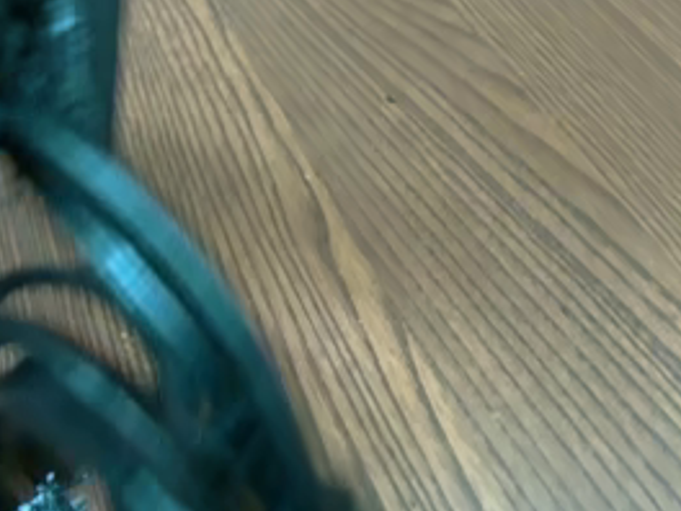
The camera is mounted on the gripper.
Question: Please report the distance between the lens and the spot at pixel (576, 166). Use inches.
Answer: 15.0 inches

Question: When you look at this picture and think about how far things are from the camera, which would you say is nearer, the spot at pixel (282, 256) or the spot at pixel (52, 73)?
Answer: The spot at pixel (52, 73)

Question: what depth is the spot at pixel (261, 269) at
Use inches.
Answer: 13.3 inches

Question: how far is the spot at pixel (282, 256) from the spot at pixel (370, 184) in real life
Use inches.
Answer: 2.2 inches

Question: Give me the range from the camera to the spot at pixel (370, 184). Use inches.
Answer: 14.5 inches

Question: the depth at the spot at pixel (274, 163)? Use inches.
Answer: 14.8 inches

